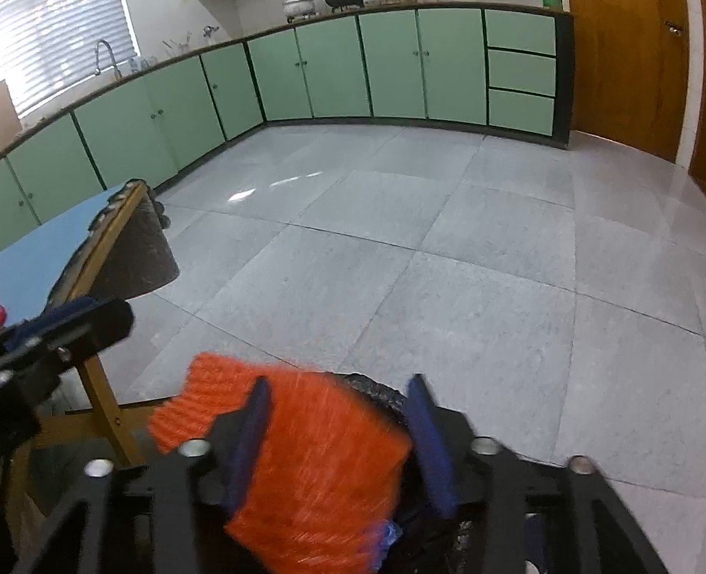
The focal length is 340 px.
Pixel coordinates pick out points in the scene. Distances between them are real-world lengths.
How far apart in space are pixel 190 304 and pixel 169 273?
0.463 m

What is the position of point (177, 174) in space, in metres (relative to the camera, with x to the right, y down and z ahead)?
(-1.091, -0.712, 1.833)

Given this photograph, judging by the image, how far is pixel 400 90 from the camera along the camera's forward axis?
1706 millimetres

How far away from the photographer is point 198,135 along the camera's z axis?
1844 mm

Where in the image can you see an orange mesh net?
(306, 482)

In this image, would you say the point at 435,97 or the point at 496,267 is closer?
the point at 496,267

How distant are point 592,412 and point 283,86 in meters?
2.429

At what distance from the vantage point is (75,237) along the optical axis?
0.286 metres

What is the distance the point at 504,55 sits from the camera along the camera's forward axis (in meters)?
1.285

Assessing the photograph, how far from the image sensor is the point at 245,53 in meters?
1.928

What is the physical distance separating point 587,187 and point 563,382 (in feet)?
3.359

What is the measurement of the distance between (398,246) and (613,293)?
66.7cm

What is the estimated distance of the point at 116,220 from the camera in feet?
1.084

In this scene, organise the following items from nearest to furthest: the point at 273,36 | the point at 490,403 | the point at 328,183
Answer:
the point at 490,403
the point at 328,183
the point at 273,36

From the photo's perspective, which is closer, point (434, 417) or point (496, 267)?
point (434, 417)

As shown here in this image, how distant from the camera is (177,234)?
1306mm

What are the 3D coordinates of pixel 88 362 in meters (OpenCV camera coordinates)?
(-0.329, 0.093, 0.320)

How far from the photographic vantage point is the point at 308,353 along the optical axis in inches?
30.02
